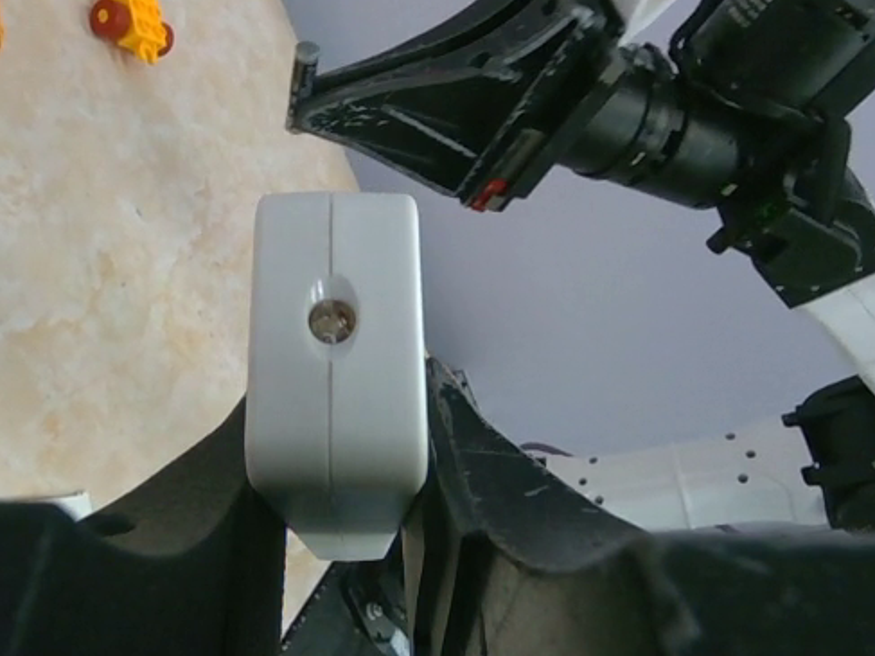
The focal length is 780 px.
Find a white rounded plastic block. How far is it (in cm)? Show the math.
Location: (336, 419)
Edge pixels: (248, 376), (423, 376)
Size in the image = 423 − 248 = 175 px
Real size ≈ 2.0 cm
Depth = focal length × real size / size in the image = 780 × 2.0 / 175 = 8.9 cm
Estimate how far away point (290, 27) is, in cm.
84.8
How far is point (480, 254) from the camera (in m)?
0.910
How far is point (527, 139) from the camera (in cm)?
32.2
